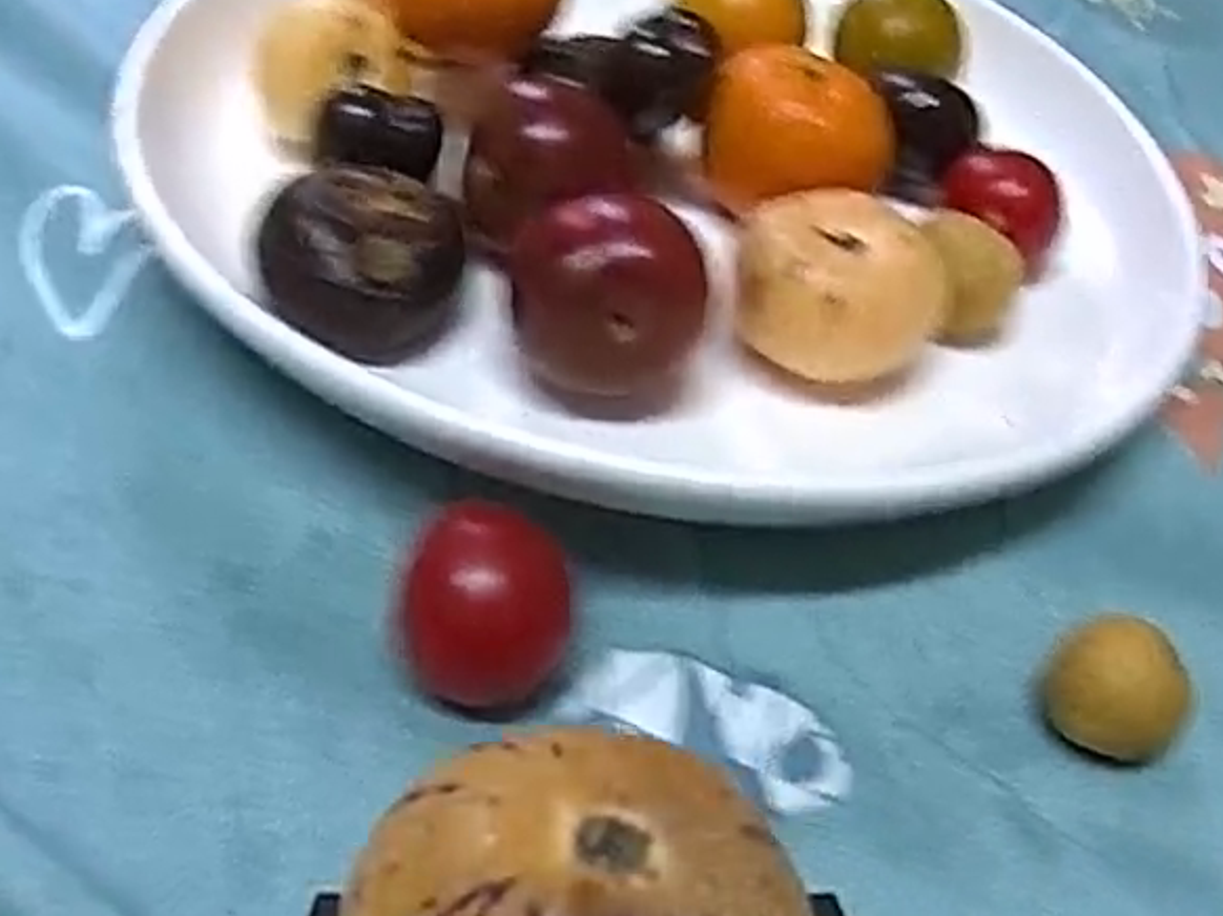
Prompt: Suppose the small yellow fruit at (x=1112, y=688) and the red tomato at (x=488, y=604) switched positions. On which side of the small yellow fruit at (x=1112, y=688) would the red tomato at (x=488, y=604) then be, right or left?
Response: right

Prompt: If a finger tracing straight across the picture must touch the small yellow fruit at (x=1112, y=688) before the red tomato at (x=488, y=604), does it start from the right or left?
Response: right

